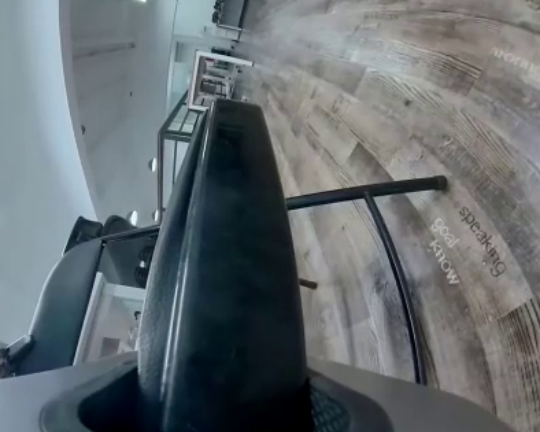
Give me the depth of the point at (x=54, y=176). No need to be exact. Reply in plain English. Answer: The distance from the camera to the point at (x=54, y=176) comes out to 200 centimeters.
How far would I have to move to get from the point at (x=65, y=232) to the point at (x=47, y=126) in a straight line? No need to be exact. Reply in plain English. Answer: As the crow flies, the point at (x=65, y=232) to the point at (x=47, y=126) is 222 centimeters.
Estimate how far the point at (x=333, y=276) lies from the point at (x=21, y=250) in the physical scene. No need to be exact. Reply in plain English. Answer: The distance separating the point at (x=21, y=250) and the point at (x=333, y=276) is roughly 489 centimeters.
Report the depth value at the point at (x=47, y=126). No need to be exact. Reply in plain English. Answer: In this image, the depth of the point at (x=47, y=126) is roughly 157 centimeters.
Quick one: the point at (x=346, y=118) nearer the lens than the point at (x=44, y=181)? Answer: Yes.
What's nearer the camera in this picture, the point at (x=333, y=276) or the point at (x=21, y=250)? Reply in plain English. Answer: Looking at the point at (x=333, y=276) and the point at (x=21, y=250), the camera sits closer to the point at (x=333, y=276).
